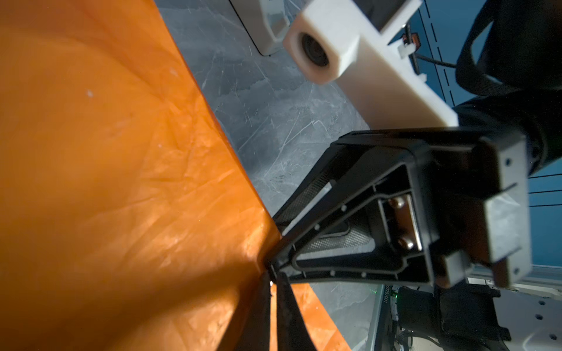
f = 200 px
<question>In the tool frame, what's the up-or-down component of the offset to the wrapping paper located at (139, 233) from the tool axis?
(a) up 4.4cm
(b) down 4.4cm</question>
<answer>a</answer>
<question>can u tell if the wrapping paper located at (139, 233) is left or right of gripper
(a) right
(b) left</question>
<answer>b</answer>
